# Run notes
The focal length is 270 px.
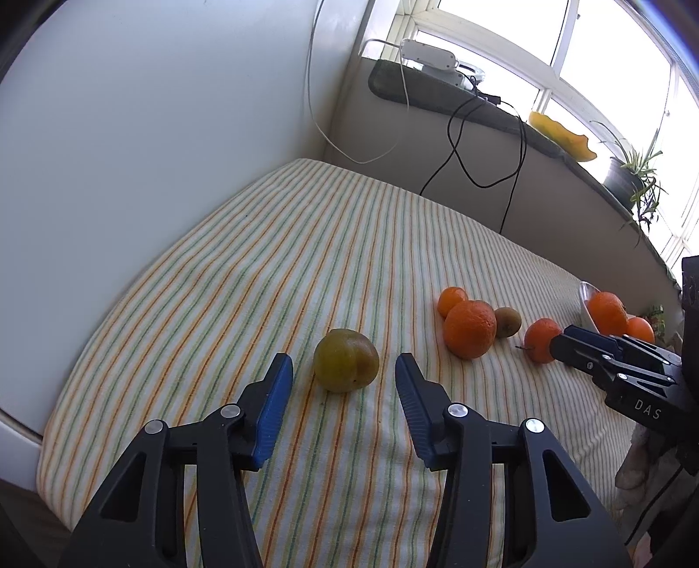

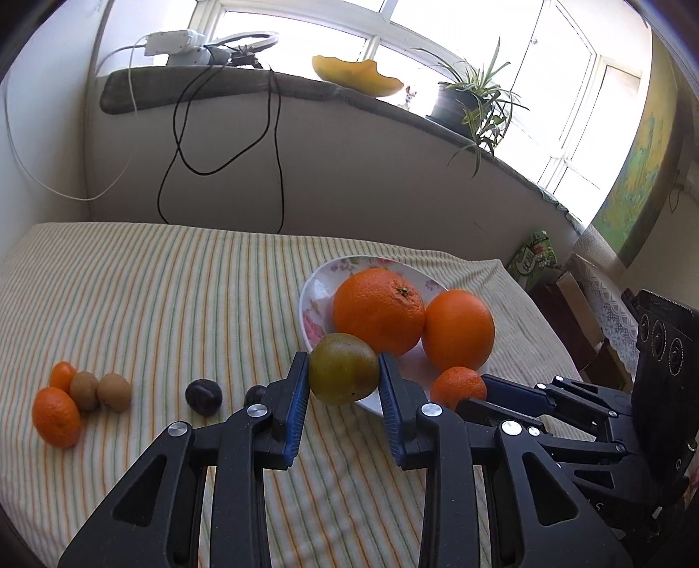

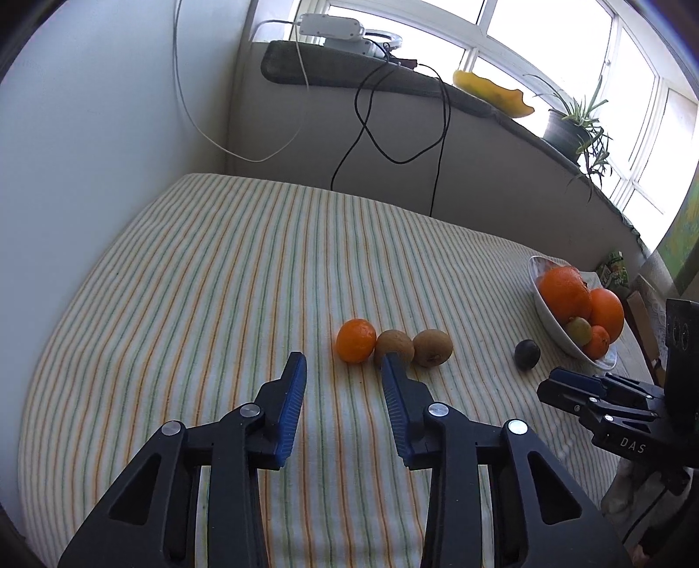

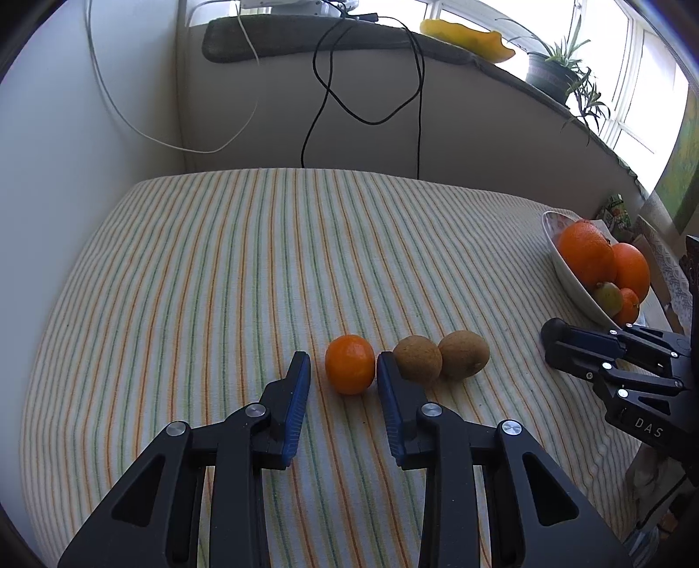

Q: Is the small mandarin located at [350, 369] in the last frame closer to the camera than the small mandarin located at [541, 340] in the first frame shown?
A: Yes.
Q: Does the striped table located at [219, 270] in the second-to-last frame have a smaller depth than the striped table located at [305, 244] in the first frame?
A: Yes.
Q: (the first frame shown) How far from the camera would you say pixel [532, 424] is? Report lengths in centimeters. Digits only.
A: 6.0
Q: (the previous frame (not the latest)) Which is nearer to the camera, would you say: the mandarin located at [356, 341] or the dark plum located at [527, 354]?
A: mandarin
